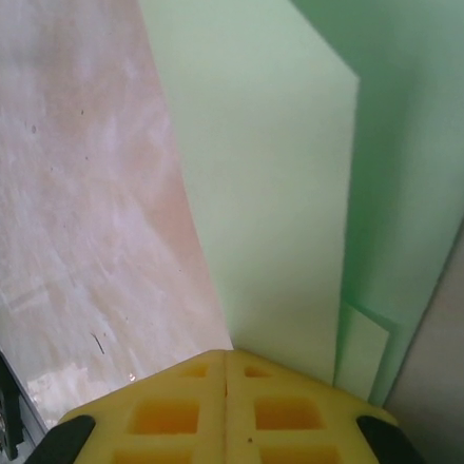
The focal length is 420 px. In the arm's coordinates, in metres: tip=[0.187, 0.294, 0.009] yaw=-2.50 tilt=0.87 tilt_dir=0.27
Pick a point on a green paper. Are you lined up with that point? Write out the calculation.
Green paper: at (270, 168)
Going straight down, the gripper lands at: (239, 367)
Offset right in the image: about 0.014 m
Offset up in the image: about 0.046 m
Image right, in the arm's axes = (cos(yaw), sin(yaw)) = (cos(-2.50), sin(-2.50)) = (-0.801, -0.598)
Image up, in the arm's axes = (-sin(yaw), cos(yaw)) = (0.598, -0.801)
Move = offset right * image right + offset up * image up = 0.014 * (-0.801, -0.598) + 0.046 * (0.598, -0.801) = (0.016, -0.045) m
Goal = tip + move = (0.187, 0.294) + (0.016, -0.045) = (0.203, 0.249) m
Distance to move = sqrt(0.016^2 + (-0.045)^2) = 0.048 m
Lined up (within 0.02 m)? 0.048 >= 0.02, so no
